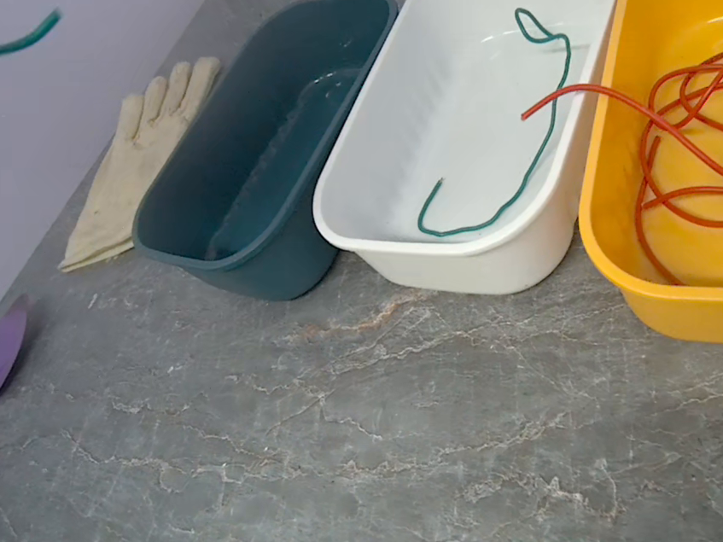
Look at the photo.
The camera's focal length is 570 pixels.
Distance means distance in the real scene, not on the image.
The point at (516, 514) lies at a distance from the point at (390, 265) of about 15.0 cm.
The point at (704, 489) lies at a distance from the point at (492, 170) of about 24.0 cm.
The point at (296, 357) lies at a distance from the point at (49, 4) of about 58.6 cm.
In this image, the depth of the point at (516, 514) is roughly 26.8 cm.
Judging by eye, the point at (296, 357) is 41.3 cm from the camera.
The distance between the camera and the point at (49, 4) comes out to 78.6 cm.
